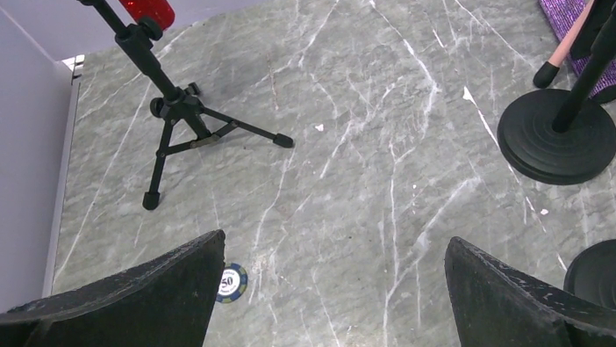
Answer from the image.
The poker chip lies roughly 26.0 centimeters from the fingertips.
